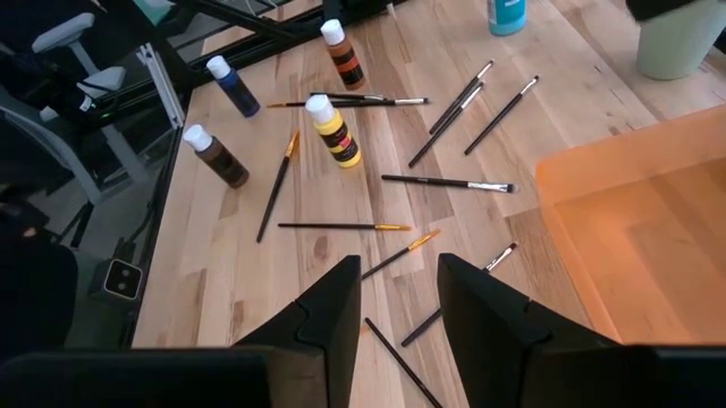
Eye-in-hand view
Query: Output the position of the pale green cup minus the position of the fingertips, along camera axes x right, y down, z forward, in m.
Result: [0.282, -0.179, 0.239]
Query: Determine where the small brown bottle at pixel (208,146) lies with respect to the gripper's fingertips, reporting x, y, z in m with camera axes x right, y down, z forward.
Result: [-0.212, -0.090, 0.347]
